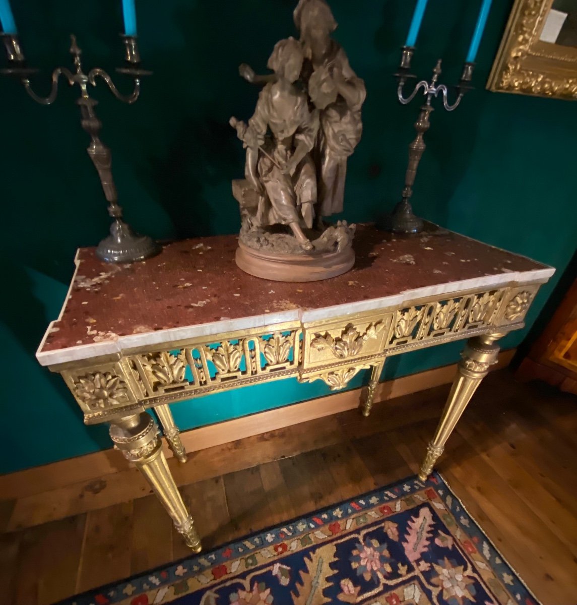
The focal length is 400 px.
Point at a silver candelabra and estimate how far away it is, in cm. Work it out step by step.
Pixel: (421, 126)
Edge pixels: (401, 231), (439, 60)
Apparent size = √((439 − 401)² + (231 − 60)²) = 175 px
True size ≈ 46.0 cm
Distance from the camera = focal length × true size / apparent size = 400 × 46.0 / 175 = 105.1 cm
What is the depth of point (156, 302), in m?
0.795
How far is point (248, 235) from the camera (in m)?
0.881
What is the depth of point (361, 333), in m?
0.886
